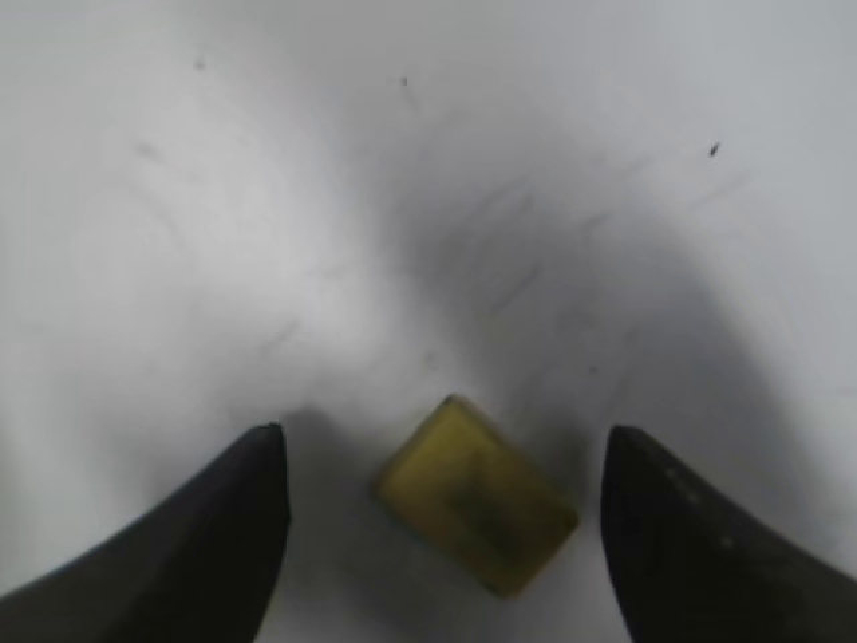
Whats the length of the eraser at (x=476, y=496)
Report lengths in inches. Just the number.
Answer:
1.3
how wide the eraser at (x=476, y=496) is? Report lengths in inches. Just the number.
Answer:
0.9
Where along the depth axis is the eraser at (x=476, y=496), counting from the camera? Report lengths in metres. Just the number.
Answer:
0.119
